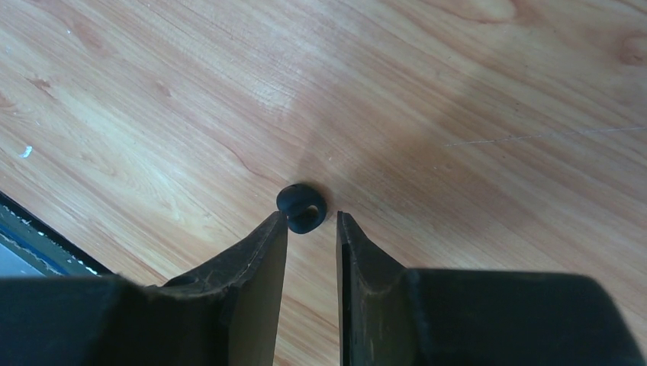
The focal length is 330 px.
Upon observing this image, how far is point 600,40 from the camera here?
88 mm

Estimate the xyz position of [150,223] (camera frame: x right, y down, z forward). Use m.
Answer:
(-0.130, 0.033, 0.251)

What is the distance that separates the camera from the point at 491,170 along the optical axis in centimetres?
11.9

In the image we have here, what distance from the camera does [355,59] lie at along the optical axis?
11.9 cm

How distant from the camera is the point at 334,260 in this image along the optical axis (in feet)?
0.604

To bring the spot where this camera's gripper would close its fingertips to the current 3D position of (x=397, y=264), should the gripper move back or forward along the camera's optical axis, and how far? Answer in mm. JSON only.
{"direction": "back", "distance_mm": 64}

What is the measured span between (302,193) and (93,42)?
0.137 meters

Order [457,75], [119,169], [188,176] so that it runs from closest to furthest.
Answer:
[457,75] → [188,176] → [119,169]

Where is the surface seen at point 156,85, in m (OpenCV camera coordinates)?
(-0.085, -0.049, 0.169)

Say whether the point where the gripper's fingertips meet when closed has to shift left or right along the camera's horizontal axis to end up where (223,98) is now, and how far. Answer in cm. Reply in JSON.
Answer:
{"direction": "left", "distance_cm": 4.0}

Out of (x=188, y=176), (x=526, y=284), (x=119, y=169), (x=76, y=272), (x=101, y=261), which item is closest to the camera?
(x=526, y=284)

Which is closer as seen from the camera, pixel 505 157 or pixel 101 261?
pixel 505 157

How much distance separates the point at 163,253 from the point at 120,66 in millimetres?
156

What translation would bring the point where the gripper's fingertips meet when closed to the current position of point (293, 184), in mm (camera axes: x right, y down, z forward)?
(-7, -16, 13)

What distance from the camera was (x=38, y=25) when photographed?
0.182 meters

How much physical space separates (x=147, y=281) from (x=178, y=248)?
97 mm

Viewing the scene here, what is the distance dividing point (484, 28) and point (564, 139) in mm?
44

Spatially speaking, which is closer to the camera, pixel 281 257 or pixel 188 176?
pixel 281 257

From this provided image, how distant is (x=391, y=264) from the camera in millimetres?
86

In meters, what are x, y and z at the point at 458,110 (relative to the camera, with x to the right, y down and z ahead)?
(0.048, -0.024, 0.113)

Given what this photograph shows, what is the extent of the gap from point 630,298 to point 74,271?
0.511 metres

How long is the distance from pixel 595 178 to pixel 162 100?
190mm

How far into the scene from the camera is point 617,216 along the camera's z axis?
11.0cm

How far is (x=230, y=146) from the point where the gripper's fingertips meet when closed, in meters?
0.058

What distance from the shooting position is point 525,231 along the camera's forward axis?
0.127m

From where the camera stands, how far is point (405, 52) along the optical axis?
11.0 centimetres
